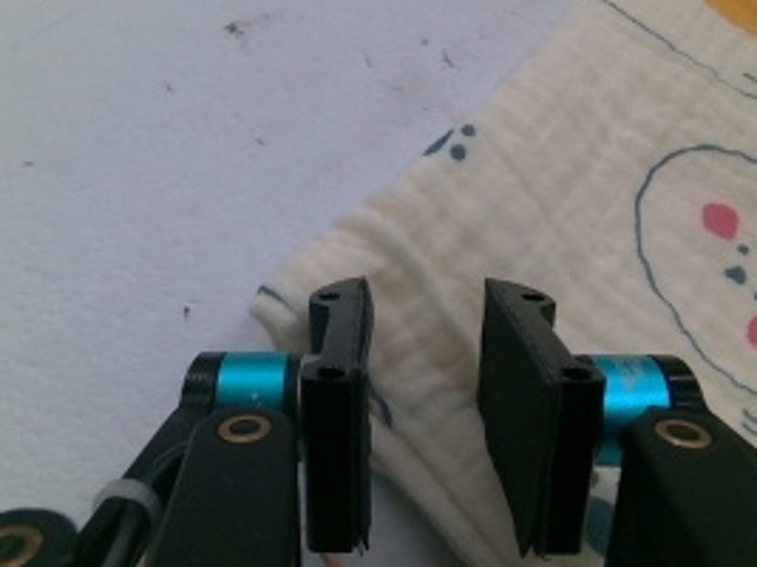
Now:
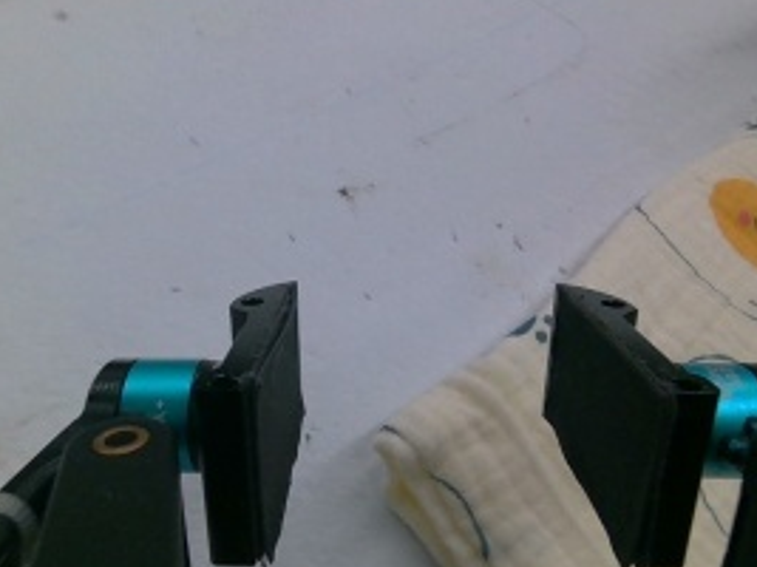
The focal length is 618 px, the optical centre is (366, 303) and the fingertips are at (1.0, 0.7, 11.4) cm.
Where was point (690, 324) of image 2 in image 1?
[664, 111]
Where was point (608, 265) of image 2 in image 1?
[548, 55]
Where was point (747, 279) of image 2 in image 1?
[739, 48]
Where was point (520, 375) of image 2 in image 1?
[429, 207]
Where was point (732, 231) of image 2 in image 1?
out of view
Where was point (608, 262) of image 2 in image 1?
[549, 52]
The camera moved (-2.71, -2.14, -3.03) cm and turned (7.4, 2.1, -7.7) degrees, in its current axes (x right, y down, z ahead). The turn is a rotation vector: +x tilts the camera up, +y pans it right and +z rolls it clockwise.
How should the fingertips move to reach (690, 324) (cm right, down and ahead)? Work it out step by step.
Match in image 1: (664, 111)
Lens distortion: small
With the camera's turn undone = (664, 111) rotated by (-7.4, -2.1, 7.7) degrees = (646, 236)
Parallax in y = 236 - 324 = -88 px
Pixels from centre = 236 - 303 = -67 px
Depth = (focal length * move down - pixels from centre * move ahead) / parallax = (618 * (-2.14) - (-67) * (-3.03)) / (-88) = (-1322.52 - 203.01) / (-88) = -1525.53 / (-88) = 17.3 cm
Right of the camera = (x - centre x) * depth / focal length = (690 - 366) * 17.3 / 618 = 9.1 cm
Down from the camera = (y - centre y) * depth / focal length = (324 - 303) * 17.3 / 618 = 0.6 cm
From the fingertips = (right, down, depth) - fingertips = (9.1, 0.6, 17.3) - (1.0, 0.7, 11.4) = (8.1, -0.1, 5.9) cm
Would the fingertips close on that exact spot? no
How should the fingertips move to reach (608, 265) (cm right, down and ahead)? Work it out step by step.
Match in image 1: (548, 55)
Lens distortion: small
With the camera's turn undone = (548, 55) rotated by (-7.4, -2.1, 7.7) degrees = (542, 169)
Parallax in y = 169 - 265 = -96 px
Pixels from centre = 169 - 303 = -134 px
Depth = (focal length * move down - pixels from centre * move ahead) / parallax = (618 * (-2.14) - (-134) * (-3.03)) / (-96) = (-1322.52 - 406.02) / (-96) = -1728.54 / (-96) = 18.0 cm
Right of the camera = (x - centre x) * depth / focal length = (608 - 366) * 18.0 / 618 = 7.0 cm
Down from the camera = (y - centre y) * depth / focal length = (265 - 303) * 18.0 / 618 = -1.1 cm
From the fingertips = (right, down, depth) - fingertips = (7.0, -1.1, 18.0) - (1.0, 0.7, 11.4) = (6.0, -1.8, 6.6) cm
Would the fingertips close on that exact spot? no
